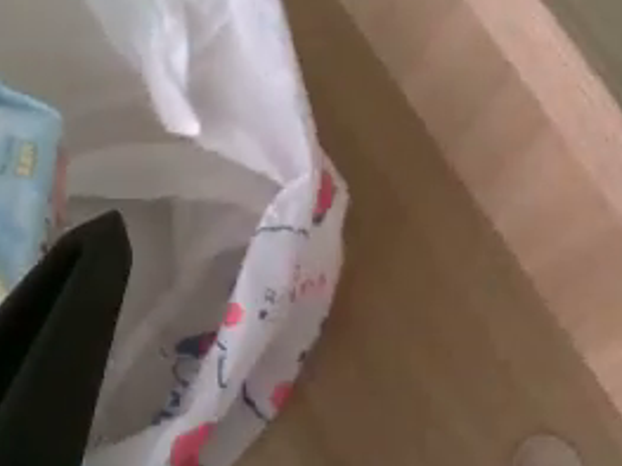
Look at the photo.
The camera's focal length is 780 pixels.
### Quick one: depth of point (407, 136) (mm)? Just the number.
549

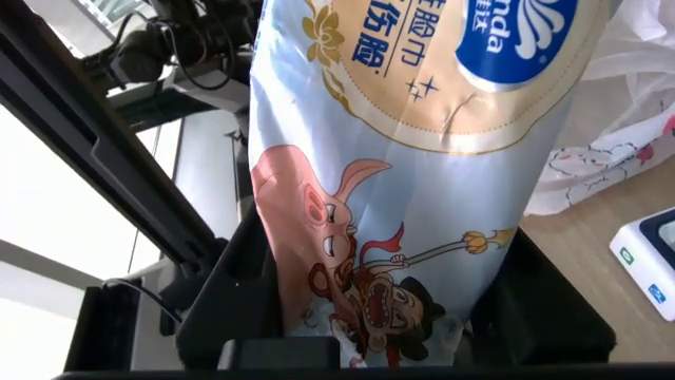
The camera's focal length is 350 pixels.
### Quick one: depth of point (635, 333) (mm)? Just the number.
367

